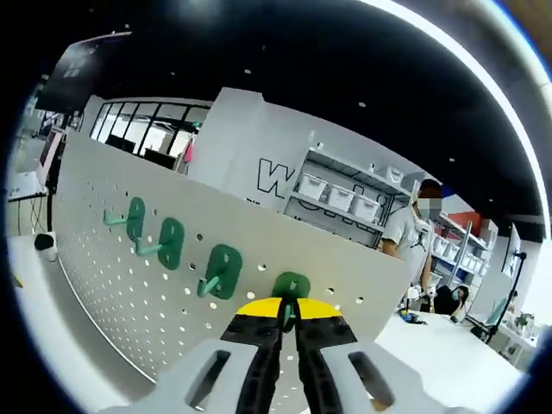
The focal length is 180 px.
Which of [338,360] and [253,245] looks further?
[253,245]

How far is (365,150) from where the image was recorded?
2523 mm

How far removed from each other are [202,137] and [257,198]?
1294 millimetres

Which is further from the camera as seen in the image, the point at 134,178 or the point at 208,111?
the point at 208,111

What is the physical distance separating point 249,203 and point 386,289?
0.119 m

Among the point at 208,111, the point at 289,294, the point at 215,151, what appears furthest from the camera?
the point at 208,111

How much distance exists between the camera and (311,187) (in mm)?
2000

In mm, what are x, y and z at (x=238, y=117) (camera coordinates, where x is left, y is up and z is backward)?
(717, 1415, -2427)

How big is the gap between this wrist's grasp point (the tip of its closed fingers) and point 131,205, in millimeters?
171

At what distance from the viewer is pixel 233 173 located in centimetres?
250.9

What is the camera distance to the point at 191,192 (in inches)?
4.85

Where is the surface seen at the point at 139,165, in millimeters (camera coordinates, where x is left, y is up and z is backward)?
(139, 44, -127)

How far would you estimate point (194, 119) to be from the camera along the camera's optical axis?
3.079 m

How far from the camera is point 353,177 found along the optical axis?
2.437 m

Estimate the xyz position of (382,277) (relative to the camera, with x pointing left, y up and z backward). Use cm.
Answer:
(-7.1, -4.8, -11.4)

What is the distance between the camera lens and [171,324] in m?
0.130

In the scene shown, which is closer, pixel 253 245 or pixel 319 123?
pixel 253 245

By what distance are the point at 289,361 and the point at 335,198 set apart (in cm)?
200.6

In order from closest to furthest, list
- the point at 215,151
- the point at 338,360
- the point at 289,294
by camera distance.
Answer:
the point at 338,360 → the point at 289,294 → the point at 215,151

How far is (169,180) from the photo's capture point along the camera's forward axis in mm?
125

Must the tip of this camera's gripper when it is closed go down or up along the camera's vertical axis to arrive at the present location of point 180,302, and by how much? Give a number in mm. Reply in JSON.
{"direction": "down", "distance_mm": 25}

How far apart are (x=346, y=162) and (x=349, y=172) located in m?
0.307

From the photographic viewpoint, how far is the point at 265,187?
8.483 feet

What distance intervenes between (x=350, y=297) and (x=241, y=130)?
2.727 meters

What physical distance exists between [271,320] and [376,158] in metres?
2.957

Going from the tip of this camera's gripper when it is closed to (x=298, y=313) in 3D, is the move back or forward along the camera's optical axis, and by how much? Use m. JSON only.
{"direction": "back", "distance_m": 0.040}

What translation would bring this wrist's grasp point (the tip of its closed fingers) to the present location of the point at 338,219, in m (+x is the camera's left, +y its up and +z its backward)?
(-0.727, -0.057, -2.371)
